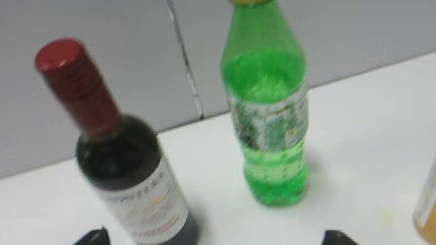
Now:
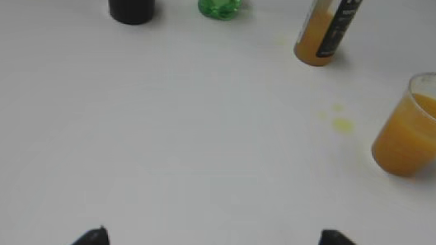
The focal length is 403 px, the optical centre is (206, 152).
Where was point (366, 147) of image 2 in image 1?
out of view
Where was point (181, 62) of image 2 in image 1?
out of view
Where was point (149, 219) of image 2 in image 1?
out of view
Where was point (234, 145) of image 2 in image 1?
out of view
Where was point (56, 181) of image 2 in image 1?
out of view
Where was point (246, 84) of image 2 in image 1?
out of view
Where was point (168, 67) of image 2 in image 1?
out of view
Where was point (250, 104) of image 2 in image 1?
out of view
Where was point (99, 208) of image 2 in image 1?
out of view
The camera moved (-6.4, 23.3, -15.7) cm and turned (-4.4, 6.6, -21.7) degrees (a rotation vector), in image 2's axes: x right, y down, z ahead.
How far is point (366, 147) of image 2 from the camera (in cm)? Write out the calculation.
Match in image 1: out of view, so can't triangulate
Depth by eye ≈ 42.3 cm
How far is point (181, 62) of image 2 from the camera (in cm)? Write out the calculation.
Match in image 1: out of view, so can't triangulate
Depth by eye ≈ 47.7 cm
